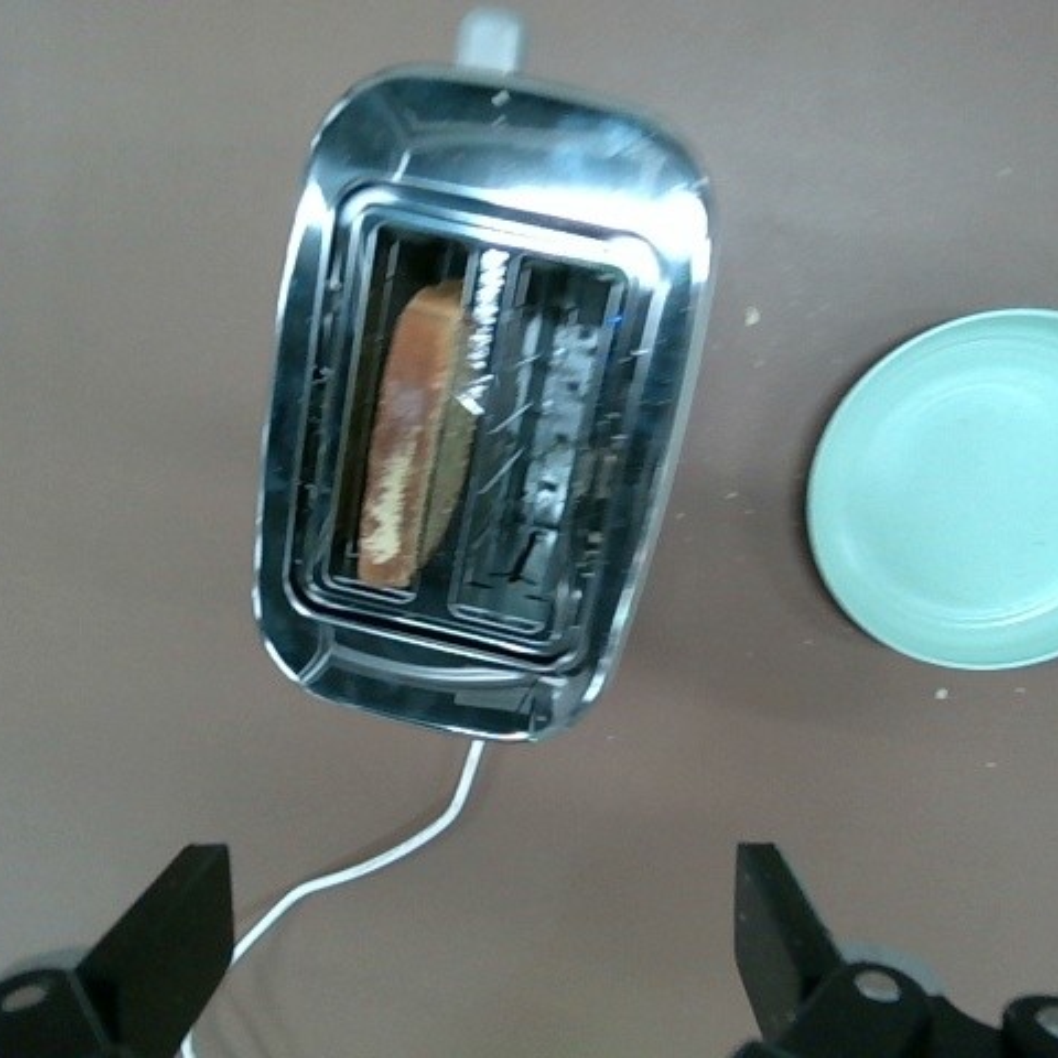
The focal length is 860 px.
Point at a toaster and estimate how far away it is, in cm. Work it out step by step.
Pixel: (322, 333)
Edge pixels: (262, 476), (660, 523)
Span in pixels = √((660 - 262)² + (523 - 476)²) = 401 px
Actual span ≈ 15.5 cm
Depth = focal length × actual span / span in pixels = 860 × 15.5 / 401 = 33.2 cm
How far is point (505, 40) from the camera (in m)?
0.328
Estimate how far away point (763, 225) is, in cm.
45.8
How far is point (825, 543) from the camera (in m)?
0.481
